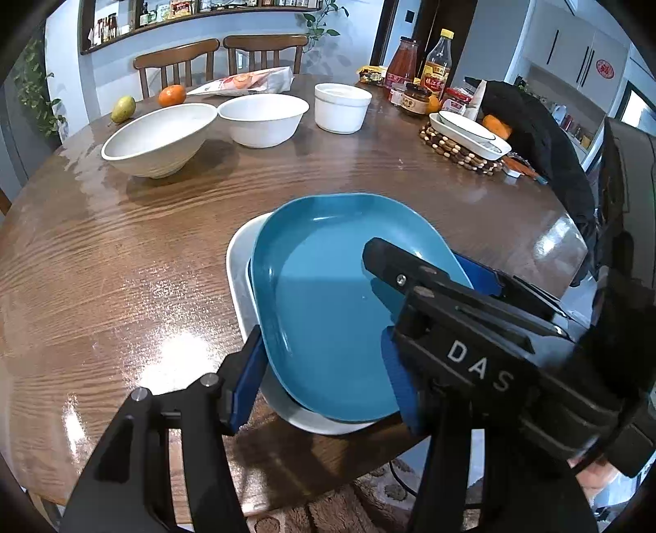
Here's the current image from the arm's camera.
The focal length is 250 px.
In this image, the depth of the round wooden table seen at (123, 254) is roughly 16.2 centimetres.
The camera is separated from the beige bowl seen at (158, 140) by 23.9 centimetres.
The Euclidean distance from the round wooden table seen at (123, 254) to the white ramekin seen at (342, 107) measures 31.1 centimetres.
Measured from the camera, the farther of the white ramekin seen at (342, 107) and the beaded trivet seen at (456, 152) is the beaded trivet.
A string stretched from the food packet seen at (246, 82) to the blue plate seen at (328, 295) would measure 46.3 centimetres.
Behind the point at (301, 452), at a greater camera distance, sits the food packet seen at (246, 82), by 25.9 centimetres.
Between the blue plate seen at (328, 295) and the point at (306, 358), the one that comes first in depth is the point at (306, 358).
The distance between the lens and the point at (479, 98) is 35.6 centimetres.
